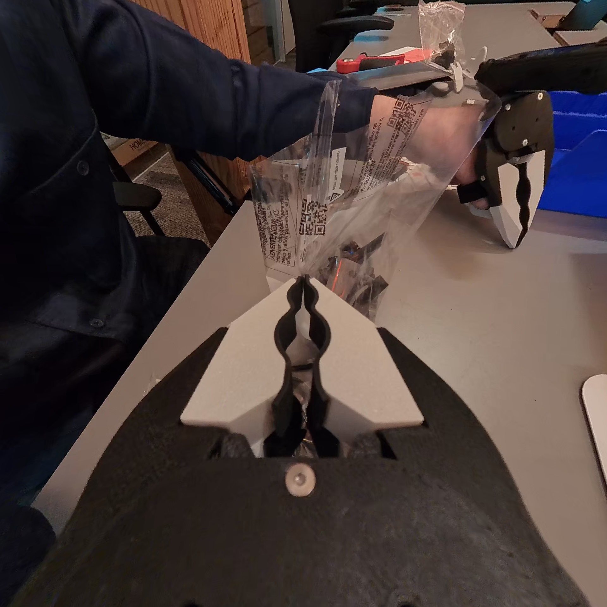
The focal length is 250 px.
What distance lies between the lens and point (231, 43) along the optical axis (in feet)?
1.584

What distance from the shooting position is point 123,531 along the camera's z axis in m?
0.043

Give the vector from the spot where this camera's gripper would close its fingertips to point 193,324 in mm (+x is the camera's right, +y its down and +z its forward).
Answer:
(-123, 38, 129)

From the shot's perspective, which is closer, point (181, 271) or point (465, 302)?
point (465, 302)

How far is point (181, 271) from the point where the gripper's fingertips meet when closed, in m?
0.397

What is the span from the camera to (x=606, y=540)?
168mm

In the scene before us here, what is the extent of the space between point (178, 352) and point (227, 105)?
12.68 inches

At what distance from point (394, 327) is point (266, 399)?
0.224 metres

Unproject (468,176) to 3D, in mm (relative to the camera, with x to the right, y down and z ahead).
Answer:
(193, -148, 298)

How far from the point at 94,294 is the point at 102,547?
36.3 centimetres

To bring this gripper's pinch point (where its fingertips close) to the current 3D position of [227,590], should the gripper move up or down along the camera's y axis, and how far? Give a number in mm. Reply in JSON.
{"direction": "down", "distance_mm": 57}

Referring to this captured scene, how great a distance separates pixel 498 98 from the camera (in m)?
0.249

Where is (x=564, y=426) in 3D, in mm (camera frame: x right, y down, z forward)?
(212, 100, 207)

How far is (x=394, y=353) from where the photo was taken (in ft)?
0.275

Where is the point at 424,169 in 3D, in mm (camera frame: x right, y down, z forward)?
(61, -67, 128)

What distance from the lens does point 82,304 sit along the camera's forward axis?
0.302m

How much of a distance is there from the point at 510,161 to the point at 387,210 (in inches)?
10.15

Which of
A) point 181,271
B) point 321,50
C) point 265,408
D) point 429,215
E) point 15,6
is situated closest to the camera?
point 265,408

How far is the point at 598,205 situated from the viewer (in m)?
0.331

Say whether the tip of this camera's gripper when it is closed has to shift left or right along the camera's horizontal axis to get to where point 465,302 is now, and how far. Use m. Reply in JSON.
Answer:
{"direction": "right", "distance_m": 0.177}

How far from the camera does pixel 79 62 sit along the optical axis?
25.5 centimetres

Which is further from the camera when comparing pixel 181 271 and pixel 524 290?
pixel 181 271

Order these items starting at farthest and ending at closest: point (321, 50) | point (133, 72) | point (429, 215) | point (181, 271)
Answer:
point (321, 50), point (181, 271), point (429, 215), point (133, 72)

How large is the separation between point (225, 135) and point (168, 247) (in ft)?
0.791

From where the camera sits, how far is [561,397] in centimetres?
22.0

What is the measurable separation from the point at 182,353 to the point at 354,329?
22.5 centimetres

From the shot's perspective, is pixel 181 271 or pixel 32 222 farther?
pixel 181 271
